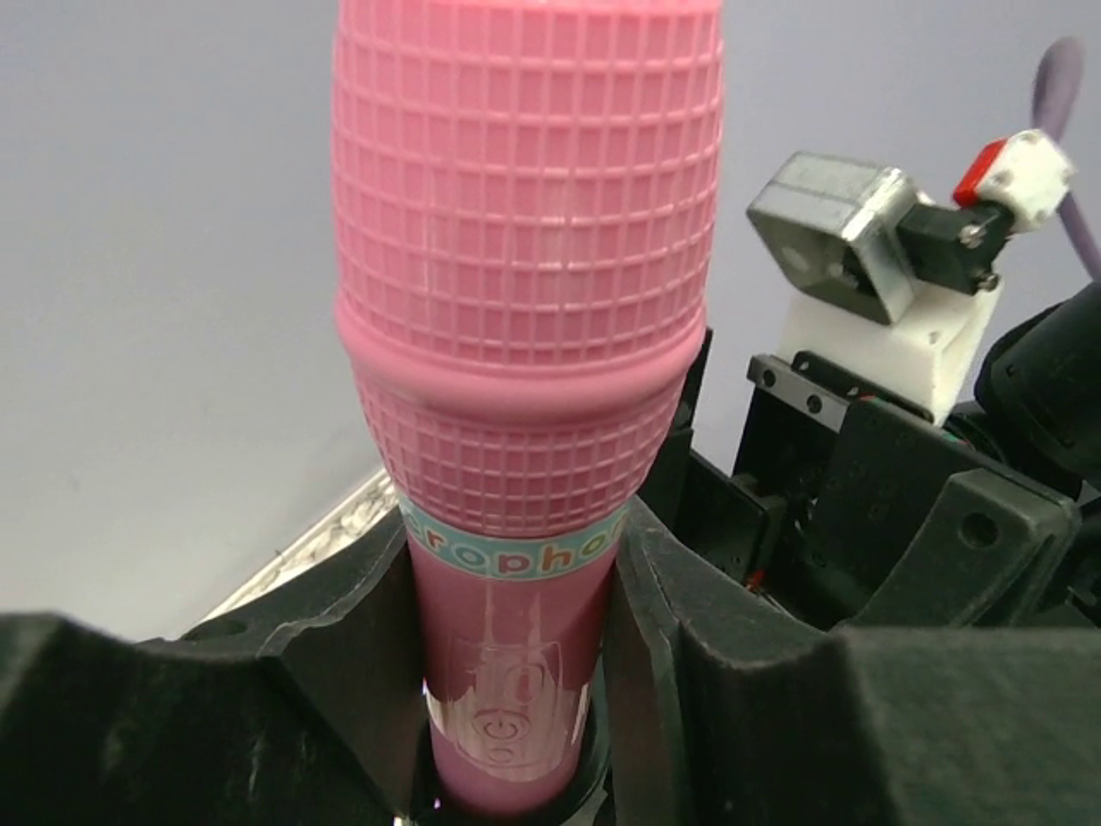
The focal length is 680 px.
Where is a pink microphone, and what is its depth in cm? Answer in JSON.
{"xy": [525, 145], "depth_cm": 5.9}
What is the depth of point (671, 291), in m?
0.07
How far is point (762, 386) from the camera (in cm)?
22.4
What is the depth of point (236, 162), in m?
0.40
